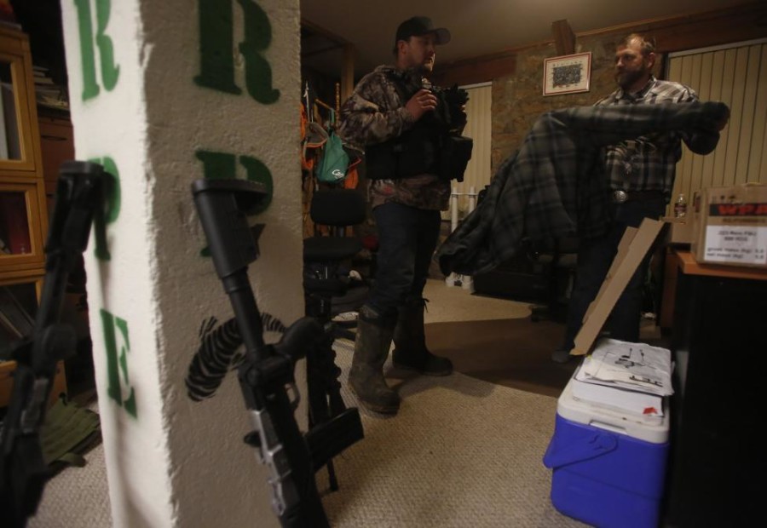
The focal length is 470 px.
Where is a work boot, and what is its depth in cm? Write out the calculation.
Position in the image: (372, 364)
Endpoints: (366, 306), (377, 411)
Span in pixels = √((377 - 366)² + (411 - 306)²) = 106 px
Actual span ≈ 48.8 cm
Distance = focal length × actual span / span in pixels = 470 × 48.8 / 106 = 216.4 cm
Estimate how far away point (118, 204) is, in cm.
111.0
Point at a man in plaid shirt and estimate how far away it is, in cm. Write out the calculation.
Position in the image: (633, 187)
Endpoints: (564, 361), (651, 42)
Span in pixels = √((651 - 564)² + (361 - 42)²) = 331 px
Actual span ≈ 165.4 cm
Distance = focal length × actual span / span in pixels = 470 × 165.4 / 331 = 234.9 cm
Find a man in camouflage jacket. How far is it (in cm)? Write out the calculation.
Position in the image: (400, 208)
Endpoints: (389, 412), (406, 20)
Span in pixels = √((406 - 389)² + (412 - 20)²) = 392 px
Actual span ≈ 179.7 cm
Distance = focal length × actual span / span in pixels = 470 × 179.7 / 392 = 215.5 cm
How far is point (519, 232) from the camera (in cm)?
202.7
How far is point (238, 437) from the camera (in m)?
1.253
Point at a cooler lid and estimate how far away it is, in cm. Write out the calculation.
Position in the image: (614, 418)
Endpoints: (556, 403), (667, 432)
Span in pixels = √((667 - 556)² + (432 - 403)²) = 115 px
Actual span ≈ 36.2 cm
Distance = focal length × actual span / span in pixels = 470 × 36.2 / 115 = 147.9 cm
